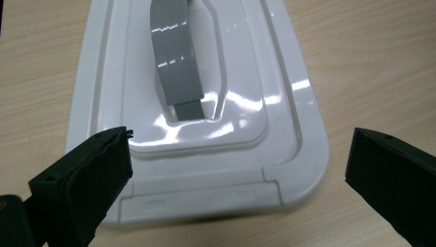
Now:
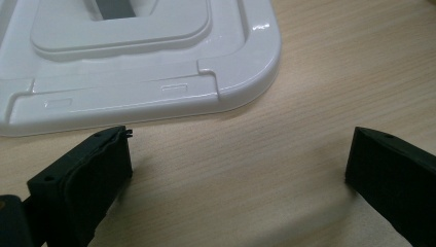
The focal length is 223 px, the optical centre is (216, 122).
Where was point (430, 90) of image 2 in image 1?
out of view
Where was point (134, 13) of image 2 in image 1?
[203, 115]
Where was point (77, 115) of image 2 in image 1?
[171, 216]
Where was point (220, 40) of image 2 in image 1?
[276, 141]
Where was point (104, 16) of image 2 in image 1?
[179, 119]
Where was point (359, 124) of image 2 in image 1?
hidden
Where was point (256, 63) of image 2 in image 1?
[310, 172]
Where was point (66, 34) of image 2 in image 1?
[151, 137]
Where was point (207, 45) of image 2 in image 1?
[265, 146]
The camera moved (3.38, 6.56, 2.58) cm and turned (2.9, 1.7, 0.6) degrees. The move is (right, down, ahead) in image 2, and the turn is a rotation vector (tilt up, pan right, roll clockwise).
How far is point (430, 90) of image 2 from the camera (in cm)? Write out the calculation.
Match in image 1: out of view, so can't triangulate
Depth: about 11.6 cm
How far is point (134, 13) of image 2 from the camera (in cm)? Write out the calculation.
Match in image 1: (203, 115)
Lens distortion: small
Corrected for the turn = (203, 115) rotated by (-2.9, -1.7, -0.6) degrees = (196, 126)
Shift in y = 126 - 13 = 113 px
Pixels from centre = 126 - 122 = 4 px
Depth = (focal length * move down - pixels from centre * move ahead) / shift = (223 * 6.56 - 4 * 2.58) / 113 = (1462.88 - 10.32) / 113 = 1452.56 / 113 = 12.9 cm
